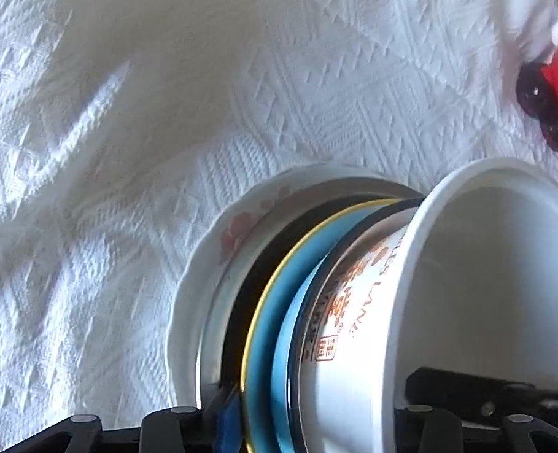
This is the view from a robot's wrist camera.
**What is the depth value of the blue gold-rimmed plate at (x=266, y=340)?**
Approx. 124mm

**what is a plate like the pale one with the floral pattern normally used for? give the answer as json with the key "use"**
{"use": "serving or holding food"}

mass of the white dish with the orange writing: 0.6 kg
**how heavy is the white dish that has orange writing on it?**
the white dish with the orange writing has a mass of 0.6 kg.

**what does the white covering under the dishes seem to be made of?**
it looks like it's made of textured fabric.

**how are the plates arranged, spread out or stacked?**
stacked together

